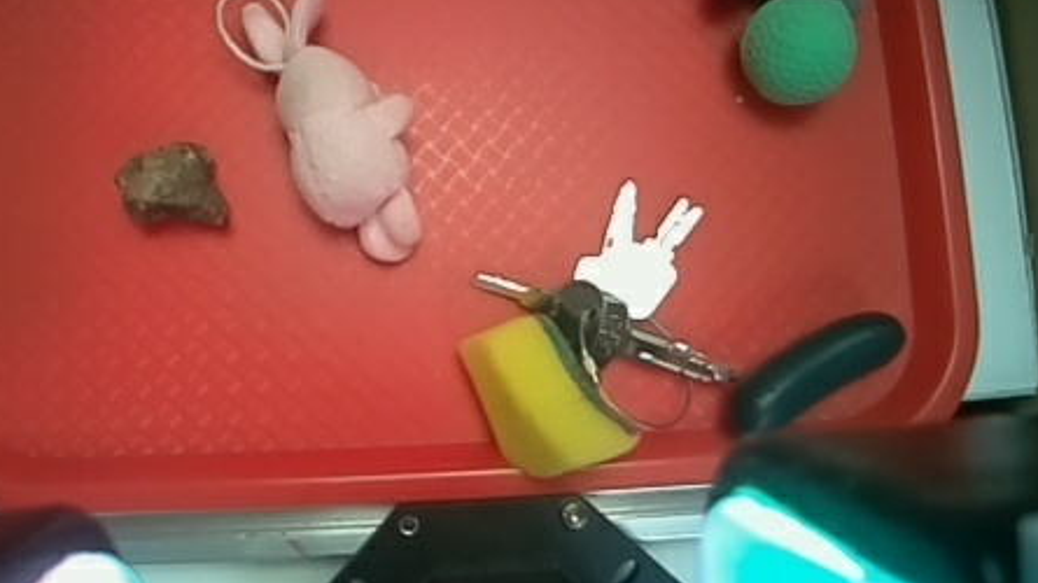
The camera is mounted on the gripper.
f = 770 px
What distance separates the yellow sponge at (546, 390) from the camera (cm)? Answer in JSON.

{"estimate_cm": 27.1}

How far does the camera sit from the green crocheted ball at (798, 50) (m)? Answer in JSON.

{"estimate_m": 0.277}

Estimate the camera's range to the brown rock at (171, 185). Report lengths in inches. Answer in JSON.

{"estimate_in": 11.4}

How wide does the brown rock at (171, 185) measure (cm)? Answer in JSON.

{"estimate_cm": 3.6}

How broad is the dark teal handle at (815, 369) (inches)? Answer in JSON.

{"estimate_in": 0.9}

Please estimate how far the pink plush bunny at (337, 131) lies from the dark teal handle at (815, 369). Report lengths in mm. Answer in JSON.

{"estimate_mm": 198}

